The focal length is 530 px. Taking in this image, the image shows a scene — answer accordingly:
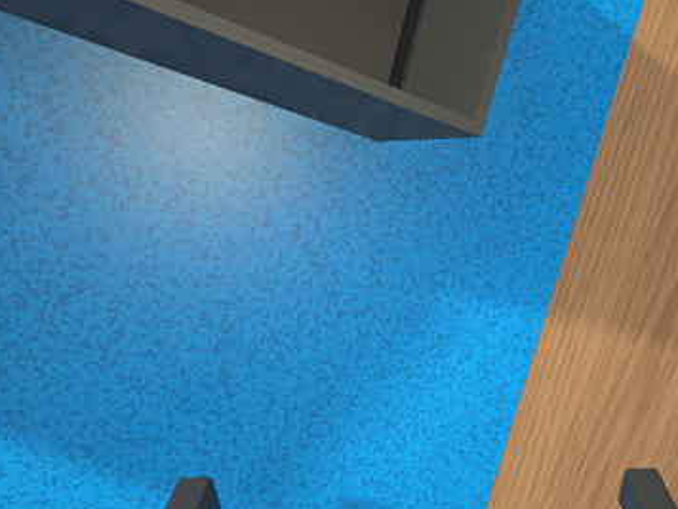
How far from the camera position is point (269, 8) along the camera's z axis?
131 millimetres

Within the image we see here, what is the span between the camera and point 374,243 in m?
0.149

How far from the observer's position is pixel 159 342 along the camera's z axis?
5.55 inches

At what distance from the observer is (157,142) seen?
0.134 metres

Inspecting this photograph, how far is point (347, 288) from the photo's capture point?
0.491 ft

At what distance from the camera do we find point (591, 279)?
0.168 metres

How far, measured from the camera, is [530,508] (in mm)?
180

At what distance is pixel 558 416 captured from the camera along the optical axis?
0.176m

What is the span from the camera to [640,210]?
0.168 m
